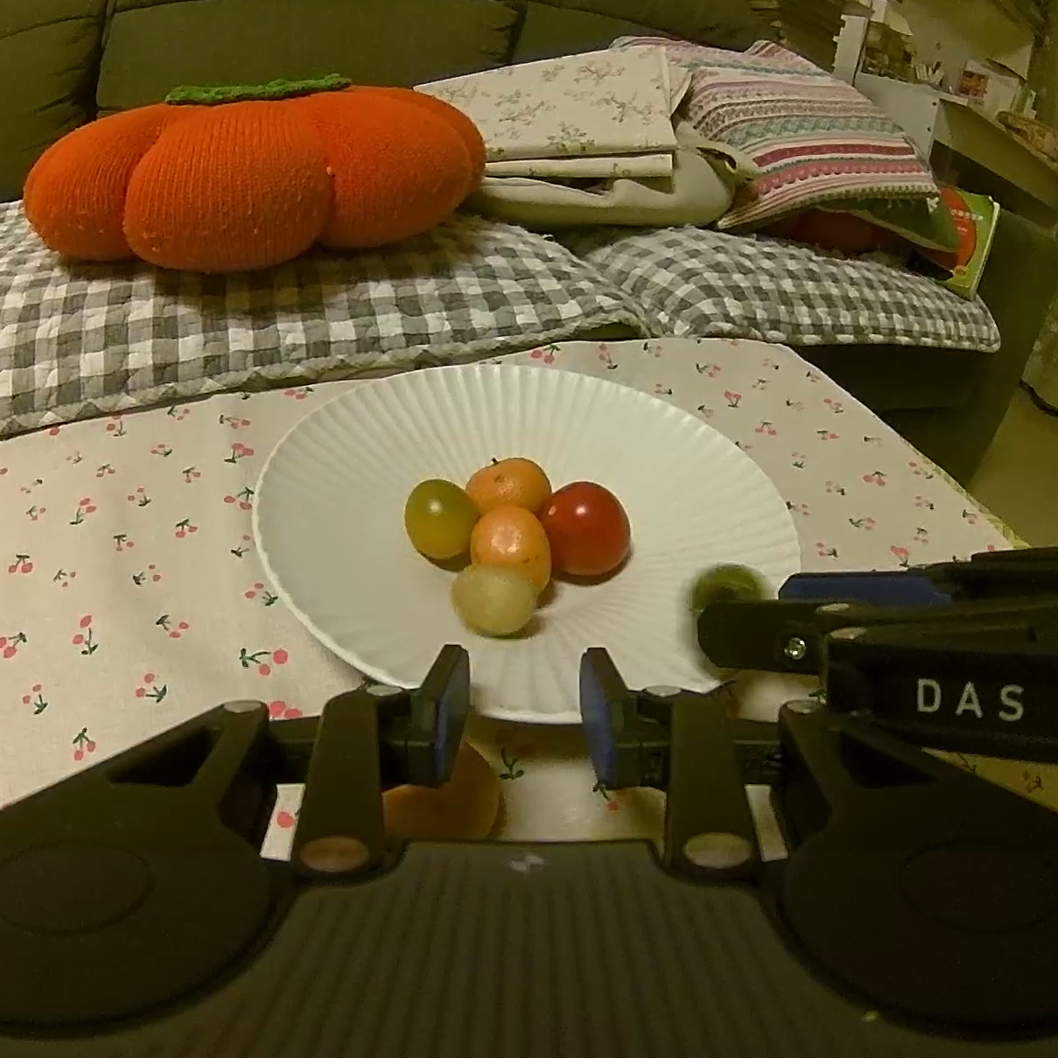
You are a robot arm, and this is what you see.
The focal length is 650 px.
Prompt: Hey, how wide's the pale yellow fruit seen at [495, 599], in mm? Return JSON.
Response: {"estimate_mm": 30}

Prompt: Estimate depth: the cherry-print tablecloth seen at [10, 585]. Give it in mm. Return JSON.
Response: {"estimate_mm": 219}

Prompt: Estimate the camera's range to the white ribbed plate seen at [325, 533]. Give it in mm. Return JSON.
Response: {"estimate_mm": 233}

